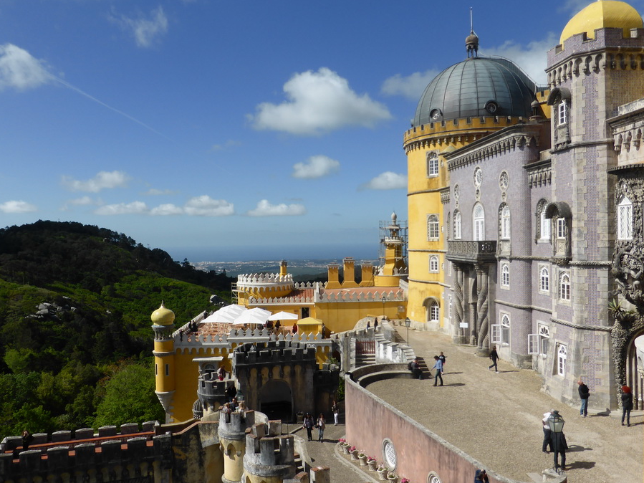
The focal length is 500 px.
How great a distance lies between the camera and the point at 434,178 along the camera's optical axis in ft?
108

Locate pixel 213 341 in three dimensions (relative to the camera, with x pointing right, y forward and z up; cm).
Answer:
(-652, 2988, -599)

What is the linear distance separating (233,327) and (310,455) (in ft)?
51.5

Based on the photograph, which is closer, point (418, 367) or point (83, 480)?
point (83, 480)

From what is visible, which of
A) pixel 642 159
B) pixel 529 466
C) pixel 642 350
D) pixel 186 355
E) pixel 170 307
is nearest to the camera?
pixel 642 350

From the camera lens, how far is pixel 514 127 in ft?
76.0

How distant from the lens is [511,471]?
12656 millimetres

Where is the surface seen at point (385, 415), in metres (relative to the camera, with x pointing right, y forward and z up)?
(2.07, 16.49, -5.71)

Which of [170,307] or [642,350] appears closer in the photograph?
[642,350]

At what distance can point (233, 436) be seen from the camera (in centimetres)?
1674

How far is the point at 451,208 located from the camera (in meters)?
30.5

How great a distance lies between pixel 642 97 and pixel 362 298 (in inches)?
890

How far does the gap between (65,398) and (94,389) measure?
225 cm

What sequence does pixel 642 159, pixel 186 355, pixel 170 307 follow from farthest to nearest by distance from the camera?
1. pixel 170 307
2. pixel 186 355
3. pixel 642 159

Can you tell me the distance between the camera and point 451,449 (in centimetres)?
1277

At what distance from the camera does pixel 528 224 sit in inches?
905

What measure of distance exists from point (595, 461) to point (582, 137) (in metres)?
10.7

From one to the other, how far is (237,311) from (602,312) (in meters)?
22.2

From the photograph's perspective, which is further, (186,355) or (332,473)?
(186,355)

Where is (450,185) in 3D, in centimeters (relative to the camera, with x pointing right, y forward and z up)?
(783, 3064, 341)

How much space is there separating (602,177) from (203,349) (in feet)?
73.5

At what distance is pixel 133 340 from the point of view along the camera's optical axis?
54694mm

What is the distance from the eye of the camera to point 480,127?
30.5 metres
